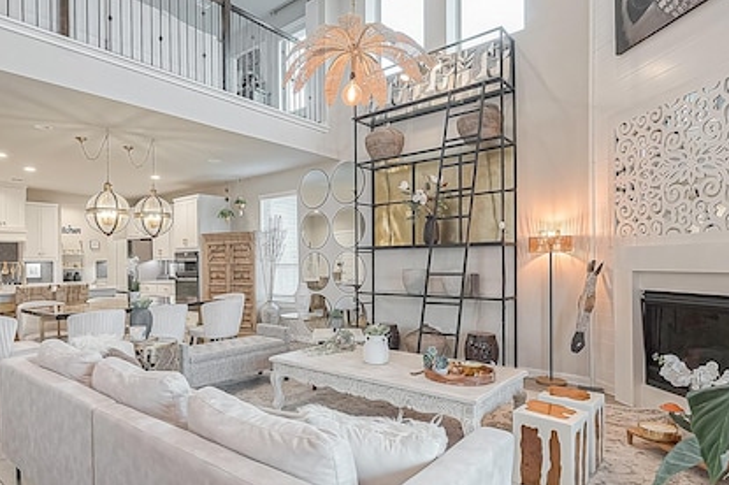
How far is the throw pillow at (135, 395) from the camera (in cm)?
181.4
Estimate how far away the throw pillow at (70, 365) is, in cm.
232.2
